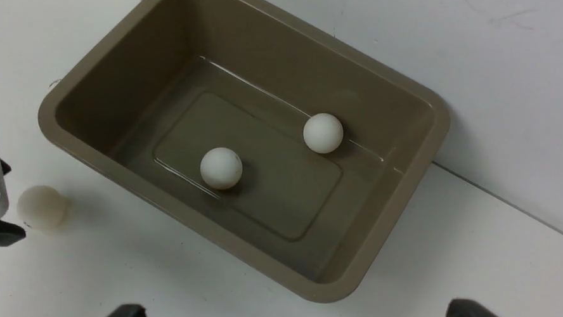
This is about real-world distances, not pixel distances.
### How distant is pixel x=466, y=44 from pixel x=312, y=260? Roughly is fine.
234 mm

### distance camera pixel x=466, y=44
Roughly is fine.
472 mm

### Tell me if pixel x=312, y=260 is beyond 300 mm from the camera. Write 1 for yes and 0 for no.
1

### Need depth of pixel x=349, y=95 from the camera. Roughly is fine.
569 mm

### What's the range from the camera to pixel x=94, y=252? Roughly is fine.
526 mm

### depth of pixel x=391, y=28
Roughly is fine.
503 mm

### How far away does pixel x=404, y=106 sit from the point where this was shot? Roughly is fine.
539 mm

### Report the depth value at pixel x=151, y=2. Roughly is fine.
559 mm

